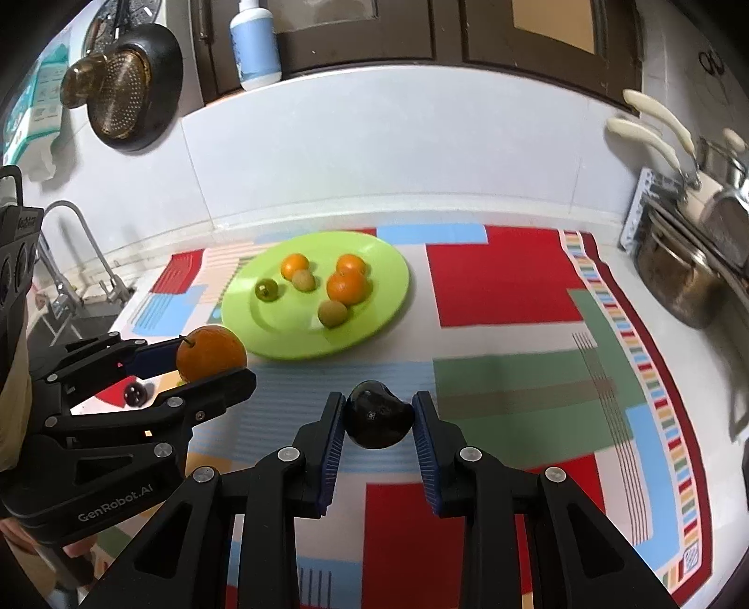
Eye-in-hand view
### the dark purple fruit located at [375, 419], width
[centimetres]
2.7

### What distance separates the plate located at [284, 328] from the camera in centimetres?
28.8

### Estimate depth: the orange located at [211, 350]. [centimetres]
12.5

